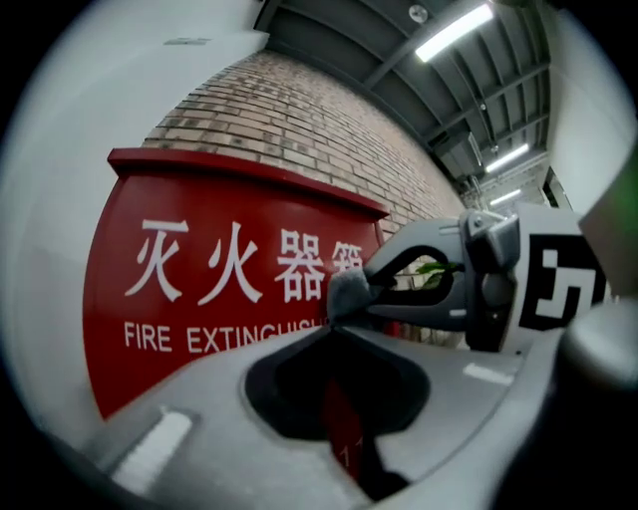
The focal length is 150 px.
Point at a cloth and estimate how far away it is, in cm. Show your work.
Pixel: (349, 294)
Edges: (338, 272), (357, 310)
Size in the image = sqrt((357 - 338)^2 + (310 - 272)^2) = 42 px
Actual size ≈ 3.8 cm
Distance = focal length * actual size / size in the image = 150 * 3.8 / 42 = 13.6 cm
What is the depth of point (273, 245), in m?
0.128
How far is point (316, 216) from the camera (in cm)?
16.2
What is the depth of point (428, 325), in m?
0.102
